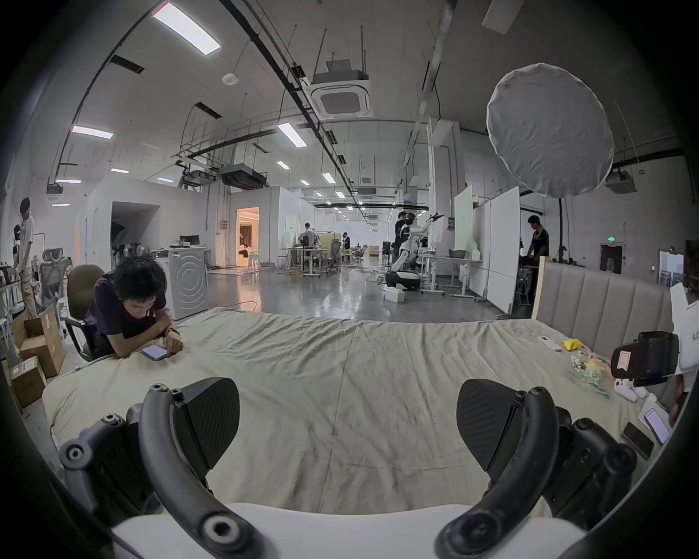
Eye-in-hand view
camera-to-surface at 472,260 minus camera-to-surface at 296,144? roughly -0.93 m
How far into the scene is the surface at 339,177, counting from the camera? roughly 7.44 m
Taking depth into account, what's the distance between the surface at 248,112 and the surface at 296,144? roughly 1.93 m
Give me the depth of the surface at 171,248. roughly 1.73 m
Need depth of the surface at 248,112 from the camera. roughly 3.97 m
